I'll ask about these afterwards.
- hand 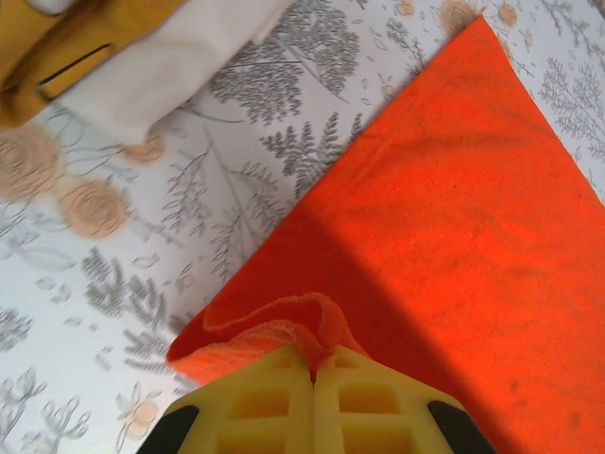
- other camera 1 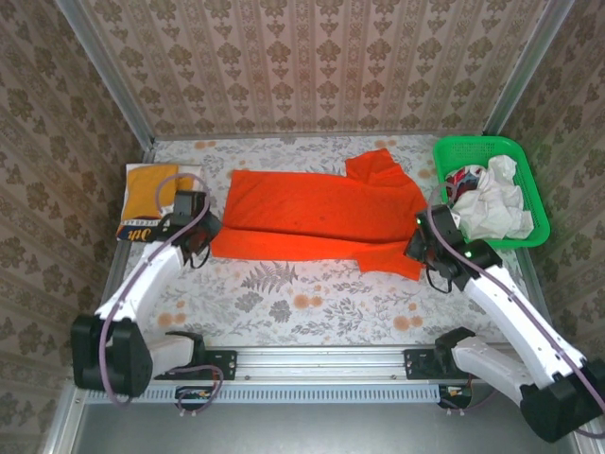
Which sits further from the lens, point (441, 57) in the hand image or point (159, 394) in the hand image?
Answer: Point (441, 57) in the hand image
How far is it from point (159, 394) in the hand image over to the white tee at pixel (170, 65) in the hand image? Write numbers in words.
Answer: Sixteen centimetres
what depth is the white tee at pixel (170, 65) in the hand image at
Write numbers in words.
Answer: Seventeen centimetres
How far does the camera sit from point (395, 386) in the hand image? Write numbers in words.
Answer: Seven centimetres
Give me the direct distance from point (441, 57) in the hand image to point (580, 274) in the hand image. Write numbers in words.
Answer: Twenty-two centimetres
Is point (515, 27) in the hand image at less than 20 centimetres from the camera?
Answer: Nope
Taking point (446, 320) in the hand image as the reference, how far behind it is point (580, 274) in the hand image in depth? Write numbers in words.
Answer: Six centimetres
